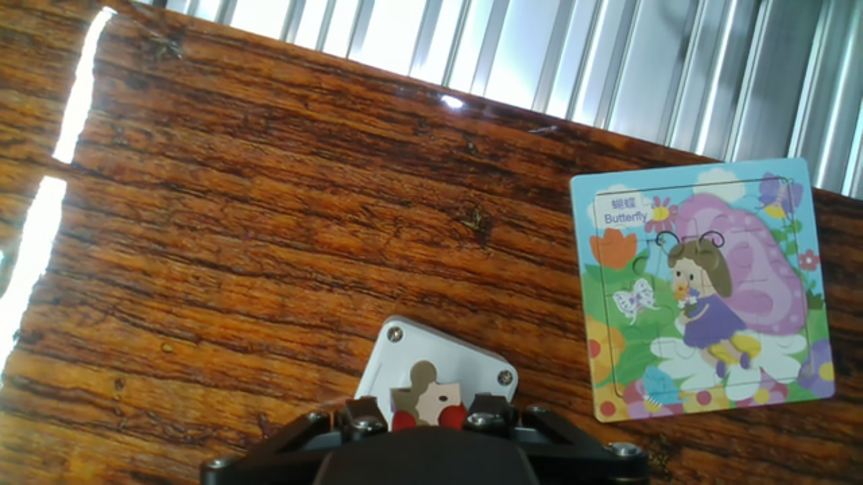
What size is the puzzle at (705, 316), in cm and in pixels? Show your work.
Real span ~ 14.7 cm
Edge pixels: (690, 168), (716, 410)
Span in the image = sqrt((716 - 690)**2 + (410 - 168)**2) = 243 px
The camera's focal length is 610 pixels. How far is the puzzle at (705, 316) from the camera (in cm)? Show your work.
Depth = focal length * real span / span in the image = 610 * 14.7 / 243 = 36.9 cm
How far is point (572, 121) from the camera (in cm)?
37.6
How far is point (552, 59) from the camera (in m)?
0.38
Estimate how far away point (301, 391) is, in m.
0.36
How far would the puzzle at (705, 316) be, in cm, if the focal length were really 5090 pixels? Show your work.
Depth = focal length * real span / span in the image = 5090 * 14.7 / 243 = 307.9 cm
